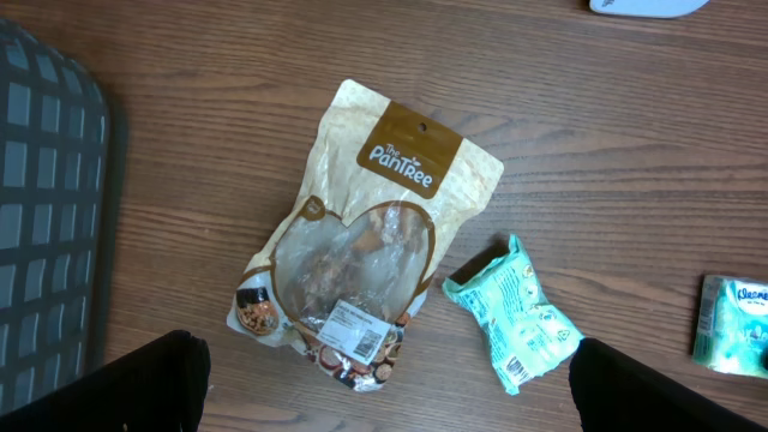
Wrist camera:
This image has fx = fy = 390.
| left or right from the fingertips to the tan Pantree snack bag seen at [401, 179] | Right |
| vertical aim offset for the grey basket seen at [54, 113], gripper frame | 2.3 cm up |
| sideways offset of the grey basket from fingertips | 21.3 cm left |
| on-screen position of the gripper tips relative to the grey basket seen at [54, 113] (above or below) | Below |
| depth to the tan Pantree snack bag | 30.5 cm |
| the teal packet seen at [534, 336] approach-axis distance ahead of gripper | 16.7 cm |
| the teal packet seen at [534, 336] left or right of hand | Right |
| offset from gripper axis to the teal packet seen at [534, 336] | 12.0 cm right, then 15.1 cm down |
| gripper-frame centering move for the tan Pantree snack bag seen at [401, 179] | 1.3 cm right, then 3.6 cm down |
